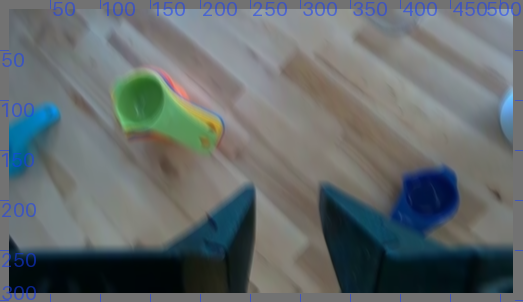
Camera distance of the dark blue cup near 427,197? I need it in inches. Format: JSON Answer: {"answer_in": 11.1}
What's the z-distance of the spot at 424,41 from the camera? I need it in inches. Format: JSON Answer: {"answer_in": 12.3}
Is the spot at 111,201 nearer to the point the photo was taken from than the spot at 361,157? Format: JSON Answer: {"answer": false}
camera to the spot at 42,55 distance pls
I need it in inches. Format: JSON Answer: {"answer_in": 16.3}
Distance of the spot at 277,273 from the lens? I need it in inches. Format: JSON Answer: {"answer_in": 12.3}
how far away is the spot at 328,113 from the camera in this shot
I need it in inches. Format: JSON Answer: {"answer_in": 12.7}
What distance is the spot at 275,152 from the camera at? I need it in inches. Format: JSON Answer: {"answer_in": 13.0}
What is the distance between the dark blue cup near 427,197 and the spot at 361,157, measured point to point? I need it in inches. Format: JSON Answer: {"answer_in": 3.2}
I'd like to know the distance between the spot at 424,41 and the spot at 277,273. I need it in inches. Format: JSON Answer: {"answer_in": 13.3}
